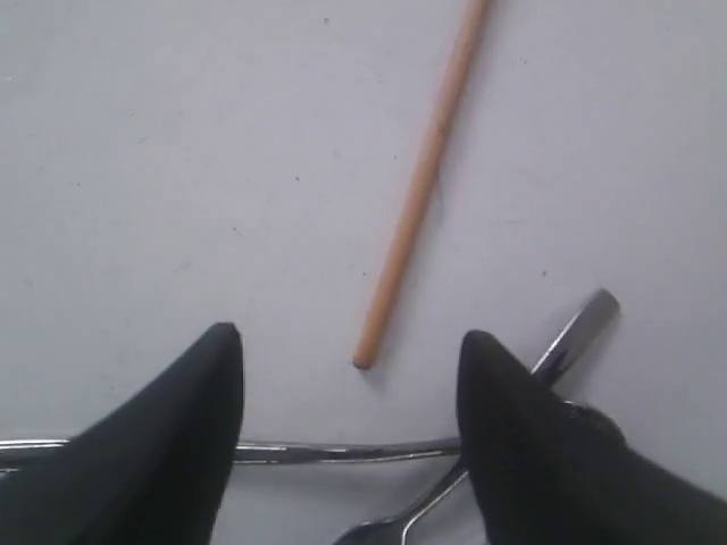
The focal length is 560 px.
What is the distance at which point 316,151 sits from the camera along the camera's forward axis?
187 mm

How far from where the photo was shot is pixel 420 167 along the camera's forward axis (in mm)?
188

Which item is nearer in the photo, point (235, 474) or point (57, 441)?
point (235, 474)

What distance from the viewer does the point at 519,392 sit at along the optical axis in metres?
0.094

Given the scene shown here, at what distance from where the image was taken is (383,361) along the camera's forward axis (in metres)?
0.186

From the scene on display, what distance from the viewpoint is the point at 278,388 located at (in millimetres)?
184

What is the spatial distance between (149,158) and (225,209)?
0.030 m

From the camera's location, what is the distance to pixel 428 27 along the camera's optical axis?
7.48 inches

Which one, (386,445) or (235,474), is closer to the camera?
(235,474)

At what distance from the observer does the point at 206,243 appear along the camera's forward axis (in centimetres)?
18.4

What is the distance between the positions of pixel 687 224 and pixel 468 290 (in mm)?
79

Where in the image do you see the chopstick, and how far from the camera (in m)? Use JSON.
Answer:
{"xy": [423, 181], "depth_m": 0.188}

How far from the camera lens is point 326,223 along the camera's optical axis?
0.187 m

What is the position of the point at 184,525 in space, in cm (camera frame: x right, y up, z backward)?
(-2.1, -3.3, -6.6)

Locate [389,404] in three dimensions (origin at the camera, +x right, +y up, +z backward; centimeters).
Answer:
(0.9, -5.2, -18.5)

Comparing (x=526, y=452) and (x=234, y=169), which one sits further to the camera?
(x=234, y=169)

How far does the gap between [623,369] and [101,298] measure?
6.85 inches

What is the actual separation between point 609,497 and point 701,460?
0.162 meters
